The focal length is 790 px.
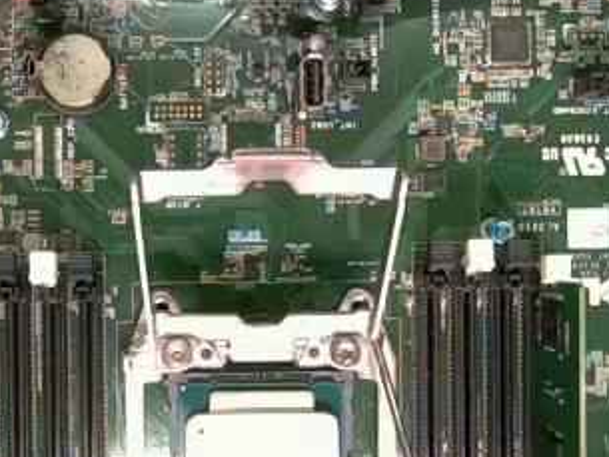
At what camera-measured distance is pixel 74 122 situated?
21.9 cm

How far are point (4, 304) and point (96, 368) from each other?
31 mm

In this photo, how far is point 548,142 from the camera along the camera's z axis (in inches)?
9.15

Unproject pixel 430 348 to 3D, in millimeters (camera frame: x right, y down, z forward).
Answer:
(35, 34, 225)

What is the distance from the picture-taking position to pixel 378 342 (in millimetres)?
222

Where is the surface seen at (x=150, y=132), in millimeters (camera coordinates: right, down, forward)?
(-43, -27, 221)

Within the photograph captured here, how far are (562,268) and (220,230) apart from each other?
0.300 feet

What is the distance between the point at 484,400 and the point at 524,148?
7.2 cm

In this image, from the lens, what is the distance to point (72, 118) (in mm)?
219

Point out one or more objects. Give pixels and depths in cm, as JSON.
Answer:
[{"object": "cpu cover", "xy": [276, 168], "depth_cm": 17.3}]

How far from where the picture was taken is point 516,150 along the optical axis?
0.759 feet

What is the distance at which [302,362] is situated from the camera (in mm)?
219

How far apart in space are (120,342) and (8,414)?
0.037 metres

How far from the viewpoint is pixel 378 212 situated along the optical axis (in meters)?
0.227

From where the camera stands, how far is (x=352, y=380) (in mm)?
222
